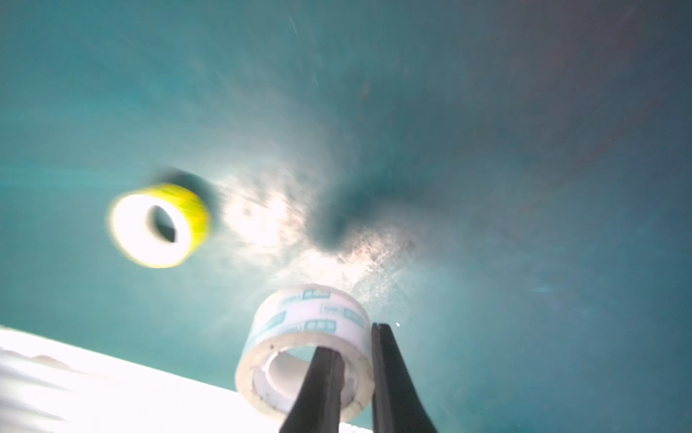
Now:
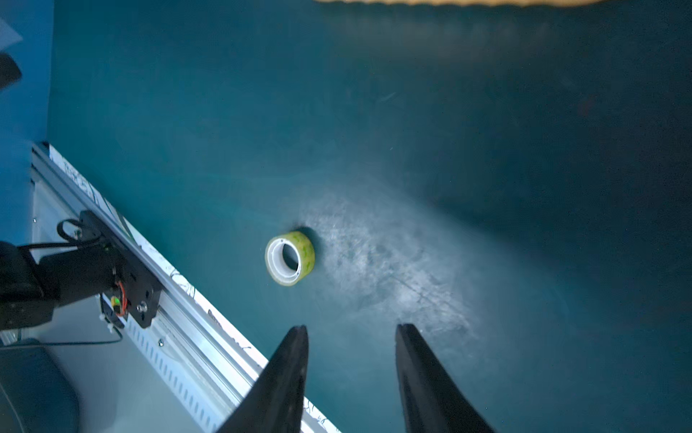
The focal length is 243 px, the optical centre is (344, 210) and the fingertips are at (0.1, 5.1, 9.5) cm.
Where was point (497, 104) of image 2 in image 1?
out of view
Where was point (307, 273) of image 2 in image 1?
[202, 240]
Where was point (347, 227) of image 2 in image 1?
[248, 157]
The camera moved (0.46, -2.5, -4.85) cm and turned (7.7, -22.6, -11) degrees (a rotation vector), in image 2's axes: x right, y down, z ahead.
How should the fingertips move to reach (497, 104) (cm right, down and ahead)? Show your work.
Match in image 1: out of view, so can't triangulate
Depth by eye ~ 14.8 cm
Right of the camera ~ 9.4 cm
Down from the camera ~ -6.0 cm
Offset = (right, down, depth) - fingertips = (9.4, -6.0, 14.8) - (0.1, 5.1, 9.5) = (9.3, -11.1, 5.3) cm
Is that point where the fingertips would close? no
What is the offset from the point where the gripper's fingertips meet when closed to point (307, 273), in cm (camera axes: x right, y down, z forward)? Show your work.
Match in image 1: (202, 240)
Lens distortion: small, but non-square pixels can throw off triangulation
Depth by eye ~ 20.8 cm
Right of the camera ~ -3.1 cm
Down from the camera ~ 5.1 cm
Offset = (right, down, depth) - fingertips = (-3.1, 5.1, 20.8) - (0.1, 5.1, 9.5) = (-3.2, 0.0, 11.3) cm
Is that point where the fingertips would close? no
